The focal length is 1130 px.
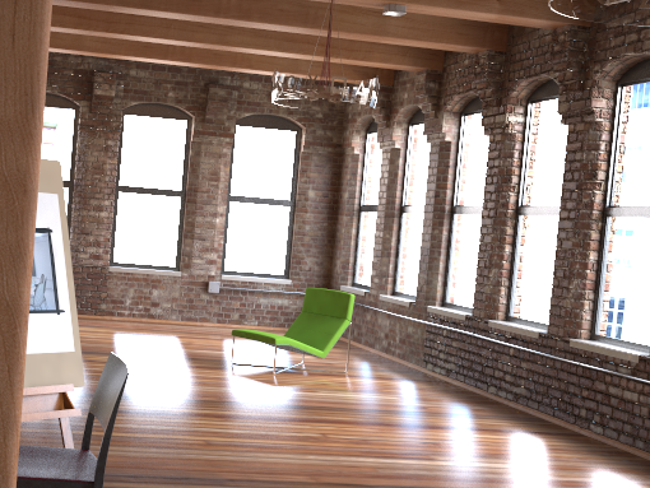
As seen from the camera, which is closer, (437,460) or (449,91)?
(437,460)

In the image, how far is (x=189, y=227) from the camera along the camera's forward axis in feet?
48.2

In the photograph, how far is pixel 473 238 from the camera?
11392 millimetres

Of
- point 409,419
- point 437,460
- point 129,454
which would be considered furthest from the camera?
point 409,419

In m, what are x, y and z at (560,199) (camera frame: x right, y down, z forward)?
(1.97, -0.37, 9.86)

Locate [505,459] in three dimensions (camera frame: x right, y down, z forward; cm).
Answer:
(115, 139, 740)

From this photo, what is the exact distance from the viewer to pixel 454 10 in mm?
8873

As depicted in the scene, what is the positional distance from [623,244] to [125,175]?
24.8 feet

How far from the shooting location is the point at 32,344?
435 centimetres

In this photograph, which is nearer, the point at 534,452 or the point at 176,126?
the point at 534,452

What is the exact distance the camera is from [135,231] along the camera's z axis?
14.6m

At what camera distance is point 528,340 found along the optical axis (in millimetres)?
9764

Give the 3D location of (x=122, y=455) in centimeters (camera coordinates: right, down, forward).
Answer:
(-114, 120, 629)

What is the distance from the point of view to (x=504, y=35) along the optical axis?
10558mm

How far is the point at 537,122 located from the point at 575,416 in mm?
2803

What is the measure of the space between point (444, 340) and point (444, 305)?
581mm

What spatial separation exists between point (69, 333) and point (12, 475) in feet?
12.3

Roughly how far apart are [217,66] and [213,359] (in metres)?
3.58

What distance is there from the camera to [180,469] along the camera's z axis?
6.08m

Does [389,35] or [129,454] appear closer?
[129,454]

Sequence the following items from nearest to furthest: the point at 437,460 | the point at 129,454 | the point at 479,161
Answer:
1. the point at 129,454
2. the point at 437,460
3. the point at 479,161

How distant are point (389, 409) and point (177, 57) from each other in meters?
5.40

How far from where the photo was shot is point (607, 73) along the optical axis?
901 centimetres
